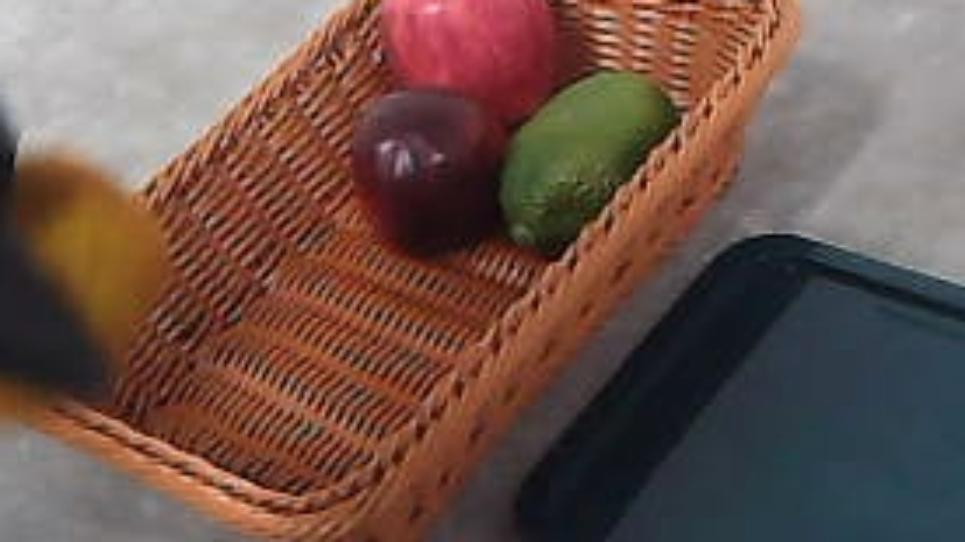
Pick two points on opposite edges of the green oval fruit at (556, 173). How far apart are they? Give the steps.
Real size ≈ 7.5 cm
Edge pixels: (507, 227), (644, 78)
Apparent size = sqrt((644 - 507)^2 + (227 - 78)^2) = 202 px
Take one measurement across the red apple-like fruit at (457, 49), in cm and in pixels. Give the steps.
Real size ≈ 6.5 cm
Edge pixels: (400, 78), (547, 5)
Apparent size = sqrt((547 - 400)^2 + (78 - 5)^2) = 164 px
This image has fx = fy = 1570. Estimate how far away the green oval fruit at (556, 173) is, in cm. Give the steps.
Distance = focal length * real size / apparent size = 1570 * 7.5 / 202 = 58.3 cm
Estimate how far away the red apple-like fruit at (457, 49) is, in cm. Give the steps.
Distance = focal length * real size / apparent size = 1570 * 6.5 / 164 = 62.2 cm
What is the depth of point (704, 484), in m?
0.518
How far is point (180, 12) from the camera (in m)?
0.818
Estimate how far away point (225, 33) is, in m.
0.793
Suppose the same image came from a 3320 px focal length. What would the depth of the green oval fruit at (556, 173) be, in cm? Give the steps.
Distance = focal length * real size / apparent size = 3320 * 7.5 / 202 = 123.3 cm
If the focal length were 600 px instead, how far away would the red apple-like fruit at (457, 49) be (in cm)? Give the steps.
Distance = focal length * real size / apparent size = 600 * 6.5 / 164 = 23.8 cm
